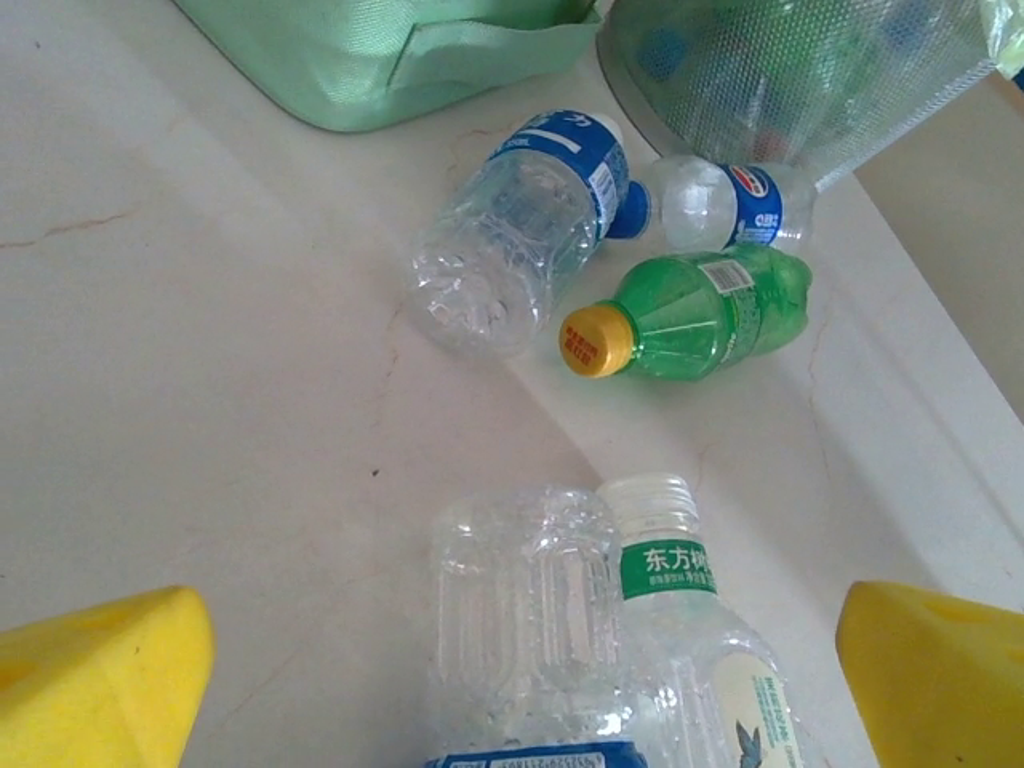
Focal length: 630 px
If the ratio of the length of the yellow cap @ (596, 340) to the length of the small bottle @ (684, 316) were reported as greater than 1, would that be an error?
yes
Would a computed width ratio of the small bottle @ (684, 316) over the yellow cap @ (596, 340) above one be a mistake?
no
